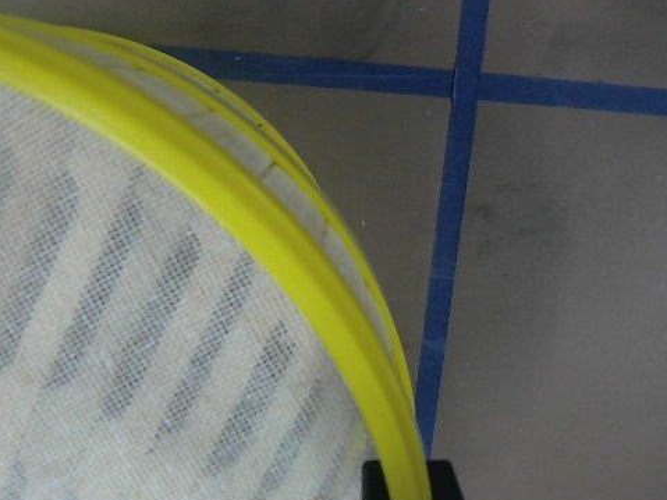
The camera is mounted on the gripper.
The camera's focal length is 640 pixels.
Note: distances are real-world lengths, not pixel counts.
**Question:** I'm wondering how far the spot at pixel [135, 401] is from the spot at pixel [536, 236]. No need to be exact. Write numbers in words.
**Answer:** seven inches

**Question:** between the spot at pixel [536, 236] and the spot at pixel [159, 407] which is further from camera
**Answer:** the spot at pixel [536, 236]

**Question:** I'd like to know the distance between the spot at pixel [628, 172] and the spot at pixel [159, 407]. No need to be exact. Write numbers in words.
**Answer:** eight inches

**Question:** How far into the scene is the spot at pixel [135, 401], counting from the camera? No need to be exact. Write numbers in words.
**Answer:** six inches

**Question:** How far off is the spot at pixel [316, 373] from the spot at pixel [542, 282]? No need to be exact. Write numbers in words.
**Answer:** six inches

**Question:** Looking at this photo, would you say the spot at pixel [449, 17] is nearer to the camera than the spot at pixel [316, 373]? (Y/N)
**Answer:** N

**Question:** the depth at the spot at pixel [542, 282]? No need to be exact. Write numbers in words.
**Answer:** ten inches

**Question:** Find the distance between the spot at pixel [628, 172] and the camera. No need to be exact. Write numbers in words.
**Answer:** ten inches

